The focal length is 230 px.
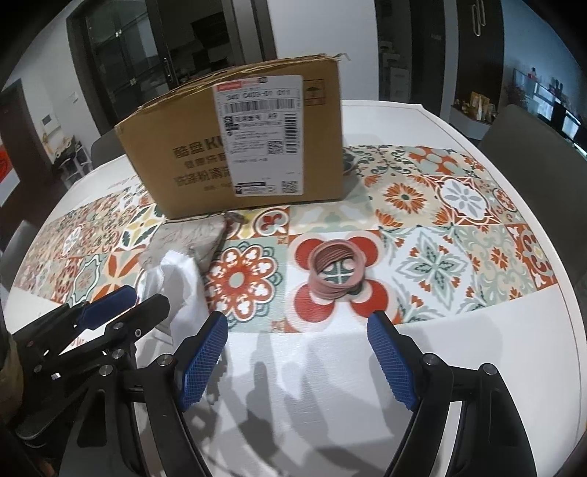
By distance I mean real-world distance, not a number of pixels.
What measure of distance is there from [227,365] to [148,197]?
1.064ft

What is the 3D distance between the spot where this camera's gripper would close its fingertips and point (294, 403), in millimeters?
66

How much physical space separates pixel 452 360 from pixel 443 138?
40.8 cm

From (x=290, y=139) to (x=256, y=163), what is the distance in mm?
41

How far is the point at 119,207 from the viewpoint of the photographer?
1.087ft

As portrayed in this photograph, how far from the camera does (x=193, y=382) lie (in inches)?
2.71

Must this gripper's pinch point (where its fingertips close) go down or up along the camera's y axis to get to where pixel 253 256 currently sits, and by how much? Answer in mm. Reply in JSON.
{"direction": "up", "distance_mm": 33}

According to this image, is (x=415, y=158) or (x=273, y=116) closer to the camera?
(x=273, y=116)

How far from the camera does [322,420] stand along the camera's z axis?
12.0cm

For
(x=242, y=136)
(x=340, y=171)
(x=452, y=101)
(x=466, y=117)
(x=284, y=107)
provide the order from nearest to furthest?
1. (x=284, y=107)
2. (x=242, y=136)
3. (x=340, y=171)
4. (x=466, y=117)
5. (x=452, y=101)

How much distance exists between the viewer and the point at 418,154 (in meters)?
0.297

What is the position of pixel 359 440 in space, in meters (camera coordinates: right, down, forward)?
(0.041, 0.124, 0.106)

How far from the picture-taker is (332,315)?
167 mm

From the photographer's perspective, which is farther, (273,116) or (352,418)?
(273,116)

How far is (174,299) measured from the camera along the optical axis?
0.162m

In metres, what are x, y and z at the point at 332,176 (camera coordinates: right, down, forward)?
(0.035, -0.076, 0.216)

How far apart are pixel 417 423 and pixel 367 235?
182mm

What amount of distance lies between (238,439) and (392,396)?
111 millimetres

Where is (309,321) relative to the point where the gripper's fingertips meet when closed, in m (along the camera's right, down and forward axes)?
(0.008, 0.015, 0.037)

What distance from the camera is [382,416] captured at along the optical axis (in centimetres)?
11.4

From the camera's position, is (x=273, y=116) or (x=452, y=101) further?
(x=452, y=101)

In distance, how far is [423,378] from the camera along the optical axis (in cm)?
6.3

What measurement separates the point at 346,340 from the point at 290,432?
0.079m

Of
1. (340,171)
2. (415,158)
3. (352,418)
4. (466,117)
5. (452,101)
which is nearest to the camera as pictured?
(352,418)

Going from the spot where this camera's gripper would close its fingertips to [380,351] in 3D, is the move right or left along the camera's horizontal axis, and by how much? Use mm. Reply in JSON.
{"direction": "right", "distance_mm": 39}

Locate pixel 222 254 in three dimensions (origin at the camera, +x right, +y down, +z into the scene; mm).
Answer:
(-74, 1, 218)

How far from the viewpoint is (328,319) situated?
6.47 inches
